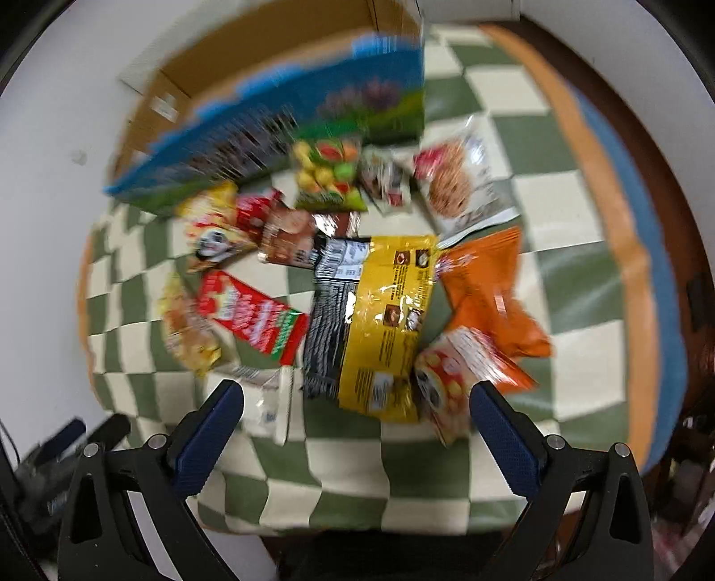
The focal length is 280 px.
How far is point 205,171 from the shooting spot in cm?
23.6

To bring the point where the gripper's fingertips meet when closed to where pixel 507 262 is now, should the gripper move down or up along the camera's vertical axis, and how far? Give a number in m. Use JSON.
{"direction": "up", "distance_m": 0.070}

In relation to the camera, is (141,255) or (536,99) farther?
(141,255)

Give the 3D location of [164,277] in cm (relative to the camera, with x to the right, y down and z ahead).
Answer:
(-25.2, -3.3, 29.3)

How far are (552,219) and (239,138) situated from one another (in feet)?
0.952

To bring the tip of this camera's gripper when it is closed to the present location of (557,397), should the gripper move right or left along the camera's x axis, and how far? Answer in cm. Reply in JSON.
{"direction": "right", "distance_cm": 16.5}

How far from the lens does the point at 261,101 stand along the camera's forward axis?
0.166m

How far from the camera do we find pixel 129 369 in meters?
0.304

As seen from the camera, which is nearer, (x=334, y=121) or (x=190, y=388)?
(x=334, y=121)

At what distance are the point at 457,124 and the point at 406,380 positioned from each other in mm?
241

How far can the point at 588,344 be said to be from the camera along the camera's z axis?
0.175m

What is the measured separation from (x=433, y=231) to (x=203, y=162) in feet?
0.771

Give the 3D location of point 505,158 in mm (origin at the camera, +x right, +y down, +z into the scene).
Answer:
(132, -132, 203)

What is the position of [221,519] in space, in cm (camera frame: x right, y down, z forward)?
(-19.1, 29.9, 25.9)

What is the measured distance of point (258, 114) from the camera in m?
0.181

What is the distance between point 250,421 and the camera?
258mm

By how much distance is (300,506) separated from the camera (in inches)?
9.19

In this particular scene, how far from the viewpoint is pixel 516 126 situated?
7.81 inches

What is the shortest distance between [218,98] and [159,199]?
7.84 inches

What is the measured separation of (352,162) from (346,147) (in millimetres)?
18

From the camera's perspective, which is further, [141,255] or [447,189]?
[141,255]

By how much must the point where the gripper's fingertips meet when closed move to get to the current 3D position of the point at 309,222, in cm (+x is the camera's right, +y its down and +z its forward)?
(-5.0, -11.3, 12.7)

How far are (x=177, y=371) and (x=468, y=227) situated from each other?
1.177 feet

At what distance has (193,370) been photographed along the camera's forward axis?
28.0 centimetres

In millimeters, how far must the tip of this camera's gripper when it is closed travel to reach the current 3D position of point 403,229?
151
